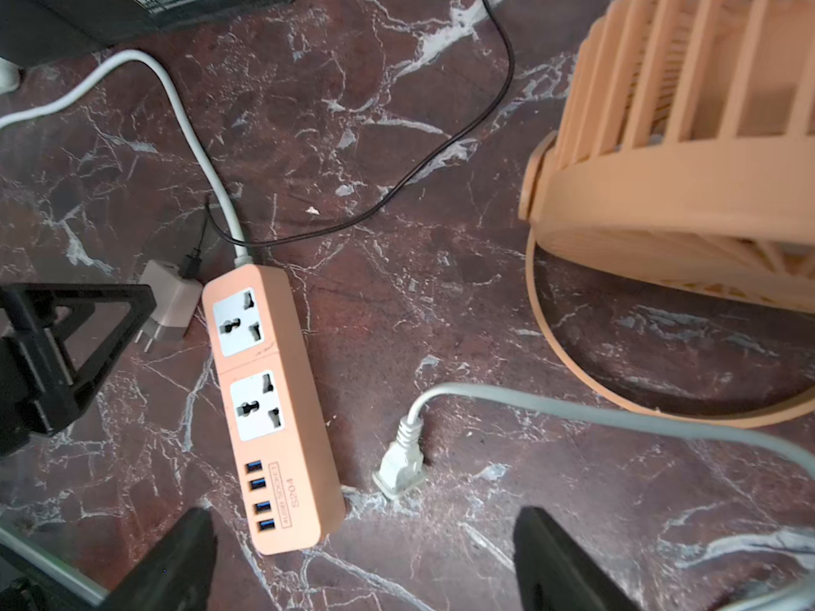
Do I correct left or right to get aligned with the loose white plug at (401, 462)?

right

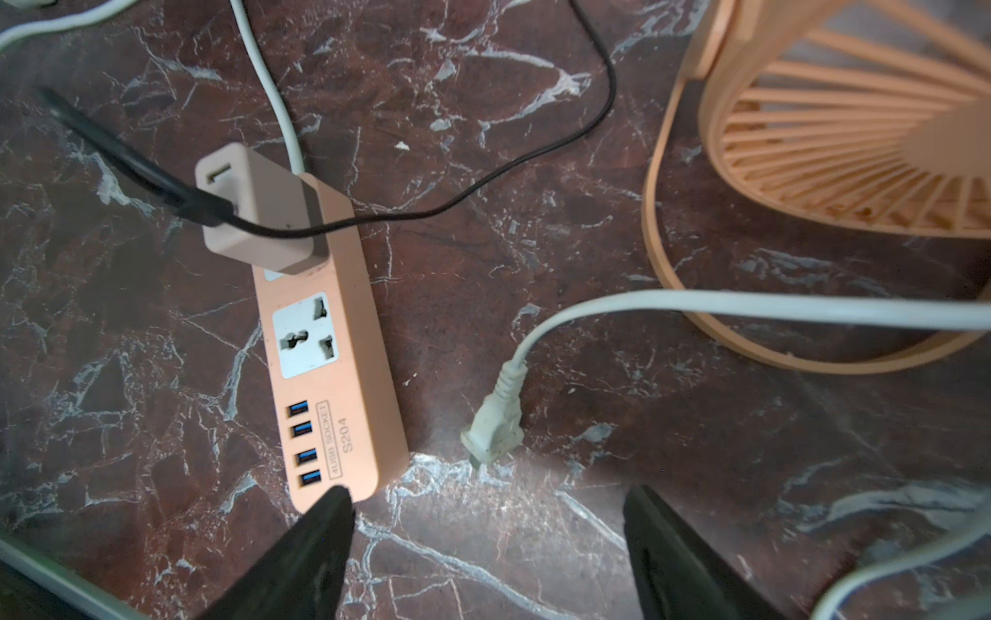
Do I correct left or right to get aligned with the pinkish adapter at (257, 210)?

left

